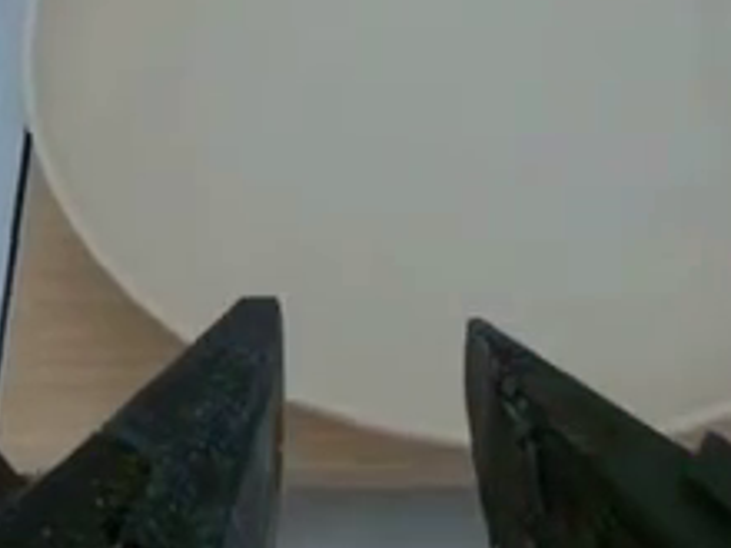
Say the depth of the beige plate at pixel [506, 71]. I need it in cm.
Answer: 25.8 cm
Checking: how far is the surface at [154, 430] from my camera right now (cm)?
Answer: 7.7 cm
Which of these two is further from the camera: the surface at [78, 533], the surface at [596, 366]?
Answer: the surface at [596, 366]
Give me the range from the camera to the surface at [333, 24]. I need it in cm.
Answer: 25.9 cm
